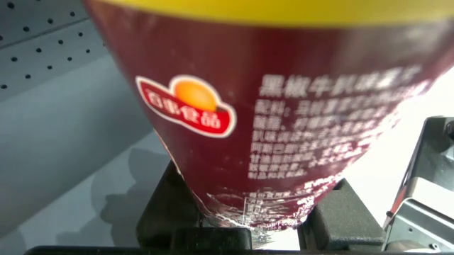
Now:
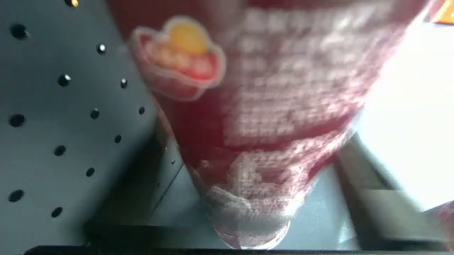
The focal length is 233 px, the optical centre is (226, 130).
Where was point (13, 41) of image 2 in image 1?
out of view
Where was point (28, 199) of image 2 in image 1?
out of view
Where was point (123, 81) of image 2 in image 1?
out of view
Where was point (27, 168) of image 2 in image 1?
out of view
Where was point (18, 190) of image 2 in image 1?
out of view
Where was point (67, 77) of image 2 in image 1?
out of view
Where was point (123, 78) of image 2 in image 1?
out of view
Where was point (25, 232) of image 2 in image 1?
out of view
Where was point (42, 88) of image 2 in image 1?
out of view
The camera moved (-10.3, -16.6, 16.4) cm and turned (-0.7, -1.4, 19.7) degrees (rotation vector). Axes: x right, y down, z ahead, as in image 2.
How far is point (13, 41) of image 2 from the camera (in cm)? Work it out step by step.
In image 1: out of view, so can't triangulate
Estimated depth: about 8.6 cm
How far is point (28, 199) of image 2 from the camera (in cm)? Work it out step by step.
In image 1: out of view, so can't triangulate
Estimated depth: about 10.6 cm
